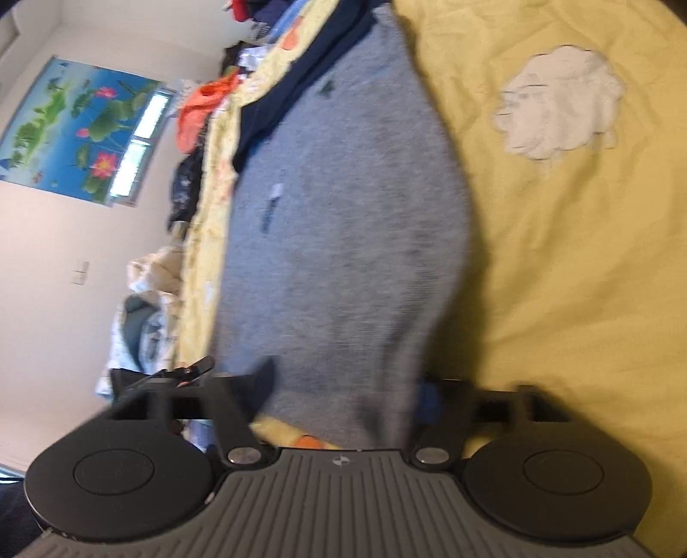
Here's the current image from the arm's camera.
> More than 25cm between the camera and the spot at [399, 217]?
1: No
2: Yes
1
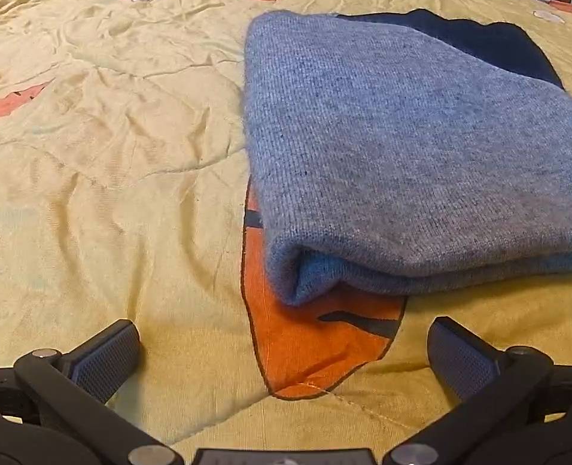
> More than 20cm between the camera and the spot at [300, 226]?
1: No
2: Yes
1
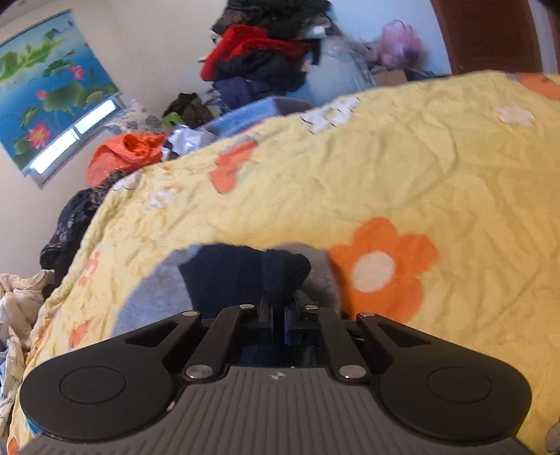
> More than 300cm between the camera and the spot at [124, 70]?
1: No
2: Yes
1
